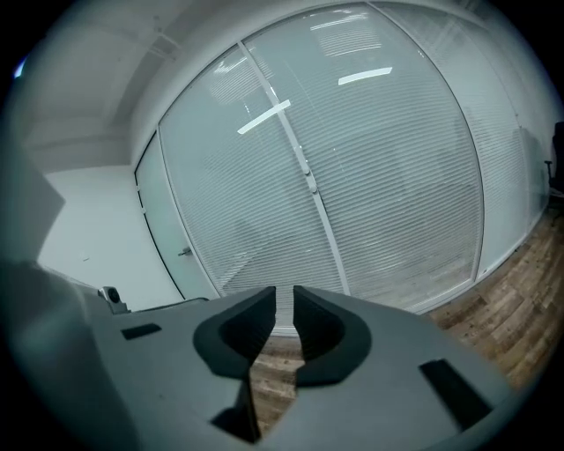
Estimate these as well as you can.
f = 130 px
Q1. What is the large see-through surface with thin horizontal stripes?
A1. A glass partition wall

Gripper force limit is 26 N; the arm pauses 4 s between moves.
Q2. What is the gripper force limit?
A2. The gripper force limit is 26 N.

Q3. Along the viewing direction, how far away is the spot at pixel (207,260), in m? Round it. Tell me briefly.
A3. Close to 1.10 meters.

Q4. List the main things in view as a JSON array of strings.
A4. ["glass partition", "door", "white wall", "ceiling", "wood-look floor", "gripper"]

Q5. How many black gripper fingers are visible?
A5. There are two black gripper fingers.

